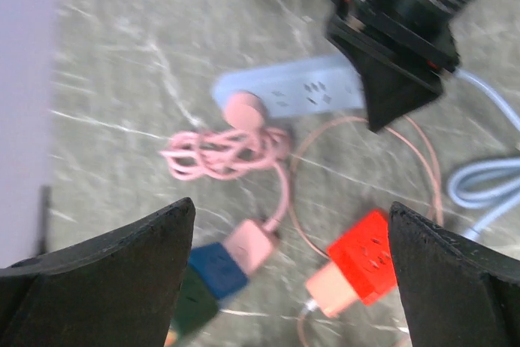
[INFO] the socket @ <308, 86> camera distance (m): 0.274
